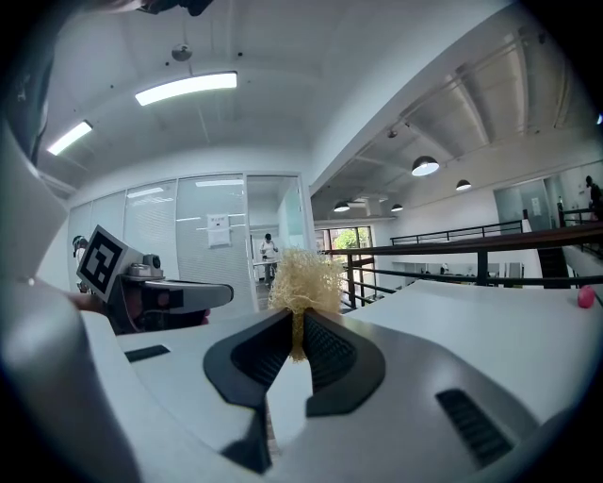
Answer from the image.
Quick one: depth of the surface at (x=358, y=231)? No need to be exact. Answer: Depth: 23 ft.
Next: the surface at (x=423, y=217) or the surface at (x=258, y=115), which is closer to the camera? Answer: The surface at (x=258, y=115), I think.
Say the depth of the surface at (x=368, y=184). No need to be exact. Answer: 19 ft, roughly.
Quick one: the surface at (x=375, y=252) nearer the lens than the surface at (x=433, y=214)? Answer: yes
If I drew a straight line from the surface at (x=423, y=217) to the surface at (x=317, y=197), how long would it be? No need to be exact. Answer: Around 16 ft, point to point.
